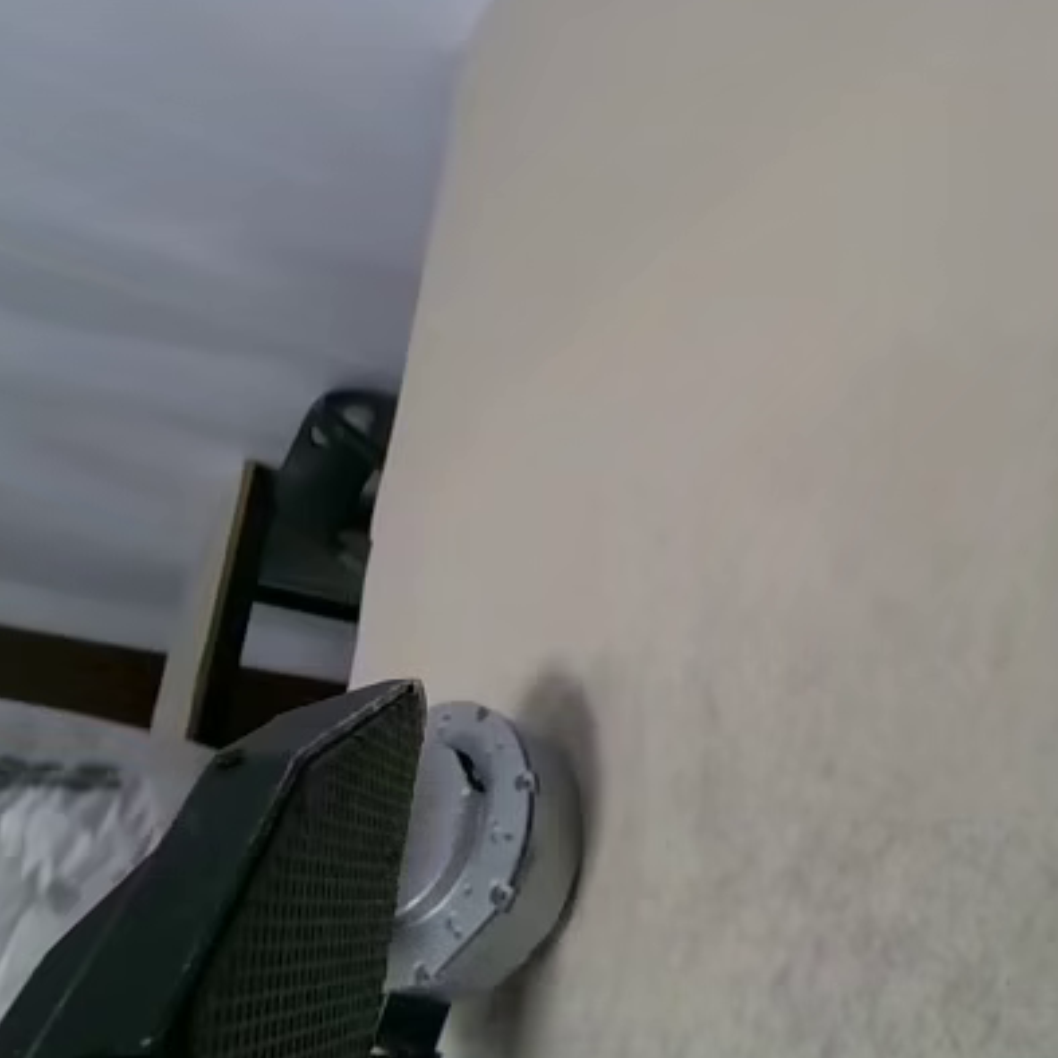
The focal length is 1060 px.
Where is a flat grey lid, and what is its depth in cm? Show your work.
Location: (455, 820)
Edge pixels: (471, 995), (514, 722)
Apparent size = sqrt((514 - 471)^2 + (995 - 722)^2) = 276 px
True size: about 8.3 cm
Distance = focal length * true size / apparent size = 1060 * 8.3 / 276 = 31.9 cm
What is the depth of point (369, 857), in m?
0.088
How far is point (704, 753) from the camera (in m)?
0.280
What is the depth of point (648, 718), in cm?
31.2
